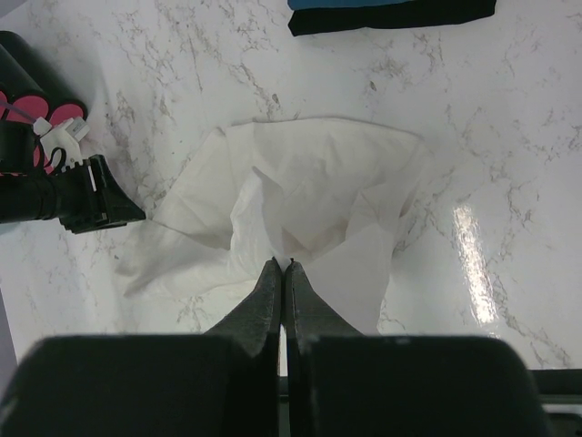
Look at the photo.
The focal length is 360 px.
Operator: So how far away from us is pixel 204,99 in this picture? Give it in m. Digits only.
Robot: 0.518
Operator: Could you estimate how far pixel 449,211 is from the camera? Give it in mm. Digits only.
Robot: 411
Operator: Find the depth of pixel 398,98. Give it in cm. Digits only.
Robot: 42.0
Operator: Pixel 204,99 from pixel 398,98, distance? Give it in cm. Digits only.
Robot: 27.4
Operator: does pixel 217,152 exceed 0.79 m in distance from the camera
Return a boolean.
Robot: False
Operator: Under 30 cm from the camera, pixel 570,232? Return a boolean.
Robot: False
